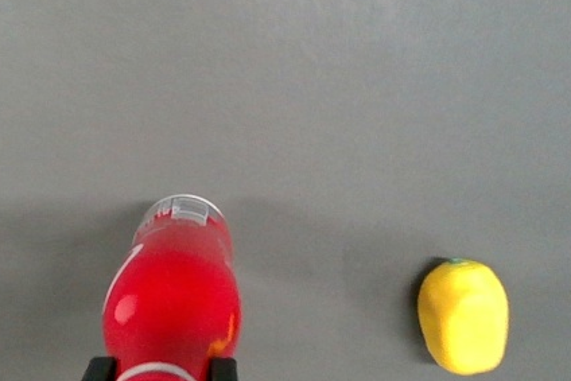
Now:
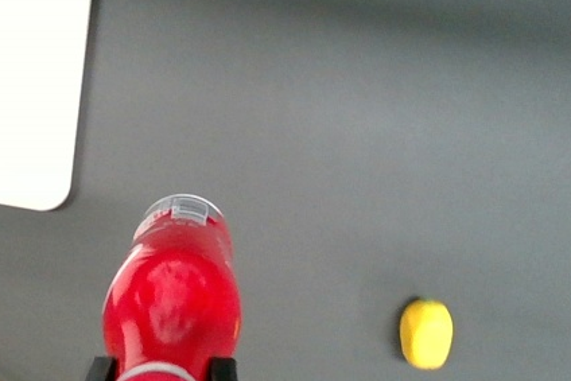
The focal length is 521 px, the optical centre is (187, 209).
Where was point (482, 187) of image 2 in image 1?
[515, 56]
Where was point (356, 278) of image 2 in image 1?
[331, 243]
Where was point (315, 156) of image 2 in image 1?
[225, 51]
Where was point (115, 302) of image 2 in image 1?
moved
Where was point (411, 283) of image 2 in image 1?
[423, 237]
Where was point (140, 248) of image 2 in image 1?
moved
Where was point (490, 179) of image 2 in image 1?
[526, 40]
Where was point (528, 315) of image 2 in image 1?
out of view
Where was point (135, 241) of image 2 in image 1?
moved
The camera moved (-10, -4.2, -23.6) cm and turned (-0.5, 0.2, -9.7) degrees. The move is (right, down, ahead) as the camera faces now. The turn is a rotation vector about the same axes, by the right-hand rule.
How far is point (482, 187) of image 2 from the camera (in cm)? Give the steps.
Same point in image 1: (515, 56)
Lens distortion: small
With the camera's turn undone = (515, 56) rotated by (0.5, -0.2, 9.7) degrees = (535, 109)
Disparity in y = 109 − 187 = -78 px
Pixels from centre = 109 − 209 = -100 px
Depth = (focal length × move down − pixels from centre × move ahead) / disparity = (521 × (-4.2) − (-100) × (-23.6)) / (-78) = (-2188.2 − 2360) / (-78) = -4548.2 / (-78) = 58.3 cm
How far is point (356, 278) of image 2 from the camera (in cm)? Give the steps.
Same point in image 1: (331, 243)
Lens distortion: small
With the camera's turn undone = (331, 243) rotated by (0.5, -0.2, 9.7) degrees = (322, 262)
Disparity in x = 322 − 356 = -34 px
Pixels from centre = 322 − 187 = 135 px
Depth = (focal length × move right − pixels from centre × move ahead) / disparity = (521 × (-10) − 135 × (-23.6)) / (-34) = (-5210 − (-3186)) / (-34) = -2024 / (-34) = 59.5 cm
